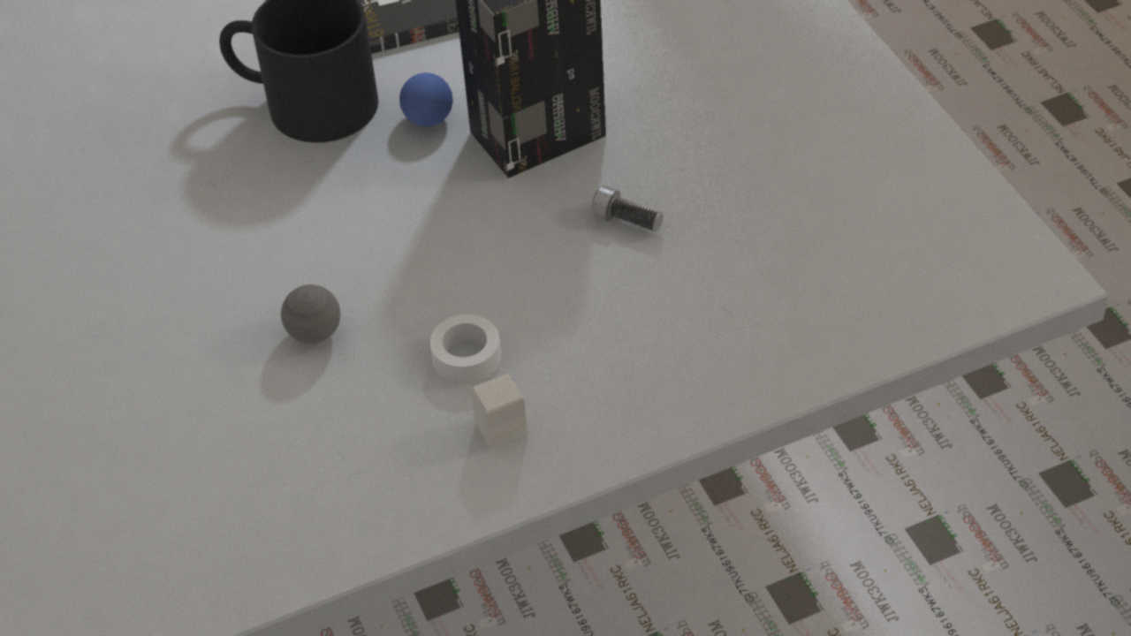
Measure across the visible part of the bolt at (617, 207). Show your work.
Physical size ~ 5.5 cm
Endpoints: (593, 198), (661, 223)
Size in the image = sqrt((661 - 593)**2 + (223 - 198)**2) = 72 px
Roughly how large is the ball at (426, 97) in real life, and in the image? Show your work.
Physical size ~ 4.2 cm
Endpoints: (426, 72), (426, 125)
Size in the image = 125 - 72 = 53 px
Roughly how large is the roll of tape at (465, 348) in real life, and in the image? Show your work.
Physical size ~ 4.9 cm
Endpoints: (431, 353), (499, 344)
Size in the image = sqrt((499 - 431)**2 + (353 - 344)**2) = 69 px
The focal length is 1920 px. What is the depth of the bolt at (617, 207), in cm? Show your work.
Depth = focal length * physical size / size in the image = 1920 * 5.5 / 72 = 146.7 cm
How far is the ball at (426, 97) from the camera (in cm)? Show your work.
Depth = focal length * physical size / size in the image = 1920 * 4.2 / 53 = 152.2 cm
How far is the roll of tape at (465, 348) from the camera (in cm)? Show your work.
Depth = focal length * physical size / size in the image = 1920 * 4.9 / 69 = 136.3 cm
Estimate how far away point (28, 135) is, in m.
1.557
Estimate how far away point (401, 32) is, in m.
1.601
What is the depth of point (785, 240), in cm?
144.1
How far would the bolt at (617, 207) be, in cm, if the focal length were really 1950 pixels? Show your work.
Depth = focal length * physical size / size in the image = 1950 * 5.5 / 72 = 149.0 cm
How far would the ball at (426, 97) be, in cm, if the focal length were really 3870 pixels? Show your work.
Depth = focal length * physical size / size in the image = 3870 * 4.2 / 53 = 306.7 cm
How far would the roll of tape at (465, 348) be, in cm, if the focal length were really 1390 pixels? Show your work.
Depth = focal length * physical size / size in the image = 1390 * 4.9 / 69 = 98.7 cm
